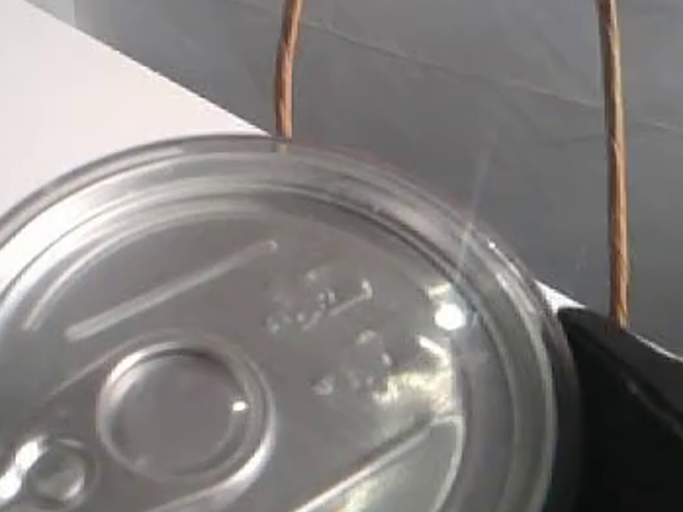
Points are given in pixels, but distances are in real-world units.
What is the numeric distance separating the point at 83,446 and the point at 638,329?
990 millimetres

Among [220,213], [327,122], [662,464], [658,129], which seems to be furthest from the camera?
[327,122]

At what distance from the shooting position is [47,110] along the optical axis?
2.037 ft

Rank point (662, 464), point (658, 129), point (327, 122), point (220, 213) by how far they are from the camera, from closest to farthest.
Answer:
1. point (662, 464)
2. point (220, 213)
3. point (658, 129)
4. point (327, 122)

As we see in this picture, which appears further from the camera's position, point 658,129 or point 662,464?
point 658,129

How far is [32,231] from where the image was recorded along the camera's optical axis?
4.45 inches

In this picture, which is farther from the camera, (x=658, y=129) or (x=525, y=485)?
(x=658, y=129)

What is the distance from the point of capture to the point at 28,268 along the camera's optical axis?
111mm

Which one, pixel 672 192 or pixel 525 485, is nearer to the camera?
pixel 525 485

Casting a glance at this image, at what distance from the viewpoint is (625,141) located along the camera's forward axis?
92.0 centimetres

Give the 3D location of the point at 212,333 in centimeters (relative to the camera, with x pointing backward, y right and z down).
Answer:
(-11.0, -1.5, 0.9)

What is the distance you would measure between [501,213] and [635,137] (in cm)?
16.0

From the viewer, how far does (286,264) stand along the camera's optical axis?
117 mm

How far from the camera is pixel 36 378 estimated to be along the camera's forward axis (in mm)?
105

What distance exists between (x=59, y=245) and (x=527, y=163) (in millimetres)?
877

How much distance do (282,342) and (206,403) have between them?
0.011 meters

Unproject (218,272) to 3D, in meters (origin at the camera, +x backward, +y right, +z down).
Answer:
(-0.115, -0.015, 0.002)

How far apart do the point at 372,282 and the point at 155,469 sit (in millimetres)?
34

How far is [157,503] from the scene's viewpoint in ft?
0.319

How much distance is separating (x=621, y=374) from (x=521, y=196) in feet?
2.947

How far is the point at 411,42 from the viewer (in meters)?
0.930

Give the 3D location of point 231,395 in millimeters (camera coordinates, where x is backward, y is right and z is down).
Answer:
(-105, -12, 15)

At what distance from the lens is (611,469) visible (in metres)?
0.110
